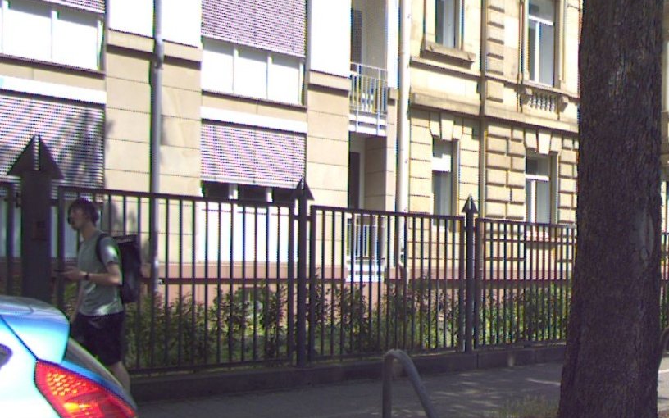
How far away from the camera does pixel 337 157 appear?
16.6 m

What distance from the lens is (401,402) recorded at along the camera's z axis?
7786mm

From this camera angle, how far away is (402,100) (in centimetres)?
1740

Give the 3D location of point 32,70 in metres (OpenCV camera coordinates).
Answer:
(-4.49, -1.98, 13.56)

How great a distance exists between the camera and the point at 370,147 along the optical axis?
17.7 m

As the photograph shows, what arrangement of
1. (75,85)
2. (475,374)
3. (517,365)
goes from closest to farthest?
(475,374) < (517,365) < (75,85)

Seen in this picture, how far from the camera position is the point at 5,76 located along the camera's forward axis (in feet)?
43.9

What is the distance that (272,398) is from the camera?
26.8 feet

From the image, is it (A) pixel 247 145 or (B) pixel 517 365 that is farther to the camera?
(A) pixel 247 145

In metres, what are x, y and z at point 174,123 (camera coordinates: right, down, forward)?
(-2.67, -1.39, 14.75)

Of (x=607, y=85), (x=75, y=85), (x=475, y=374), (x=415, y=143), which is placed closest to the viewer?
(x=607, y=85)

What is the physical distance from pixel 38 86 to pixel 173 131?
215cm

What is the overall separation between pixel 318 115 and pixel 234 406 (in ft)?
30.6

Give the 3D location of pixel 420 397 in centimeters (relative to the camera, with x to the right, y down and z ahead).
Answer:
(88, 184, 819)

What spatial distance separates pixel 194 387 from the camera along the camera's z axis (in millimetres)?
8312

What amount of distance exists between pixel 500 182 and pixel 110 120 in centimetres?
881

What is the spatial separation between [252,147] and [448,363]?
6.84 m

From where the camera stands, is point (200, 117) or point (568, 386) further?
point (200, 117)

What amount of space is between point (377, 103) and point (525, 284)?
6957 millimetres

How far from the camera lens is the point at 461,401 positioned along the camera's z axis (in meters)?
7.98

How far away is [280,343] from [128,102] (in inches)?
250

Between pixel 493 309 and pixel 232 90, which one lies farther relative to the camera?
pixel 232 90

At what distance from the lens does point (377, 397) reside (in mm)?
8154
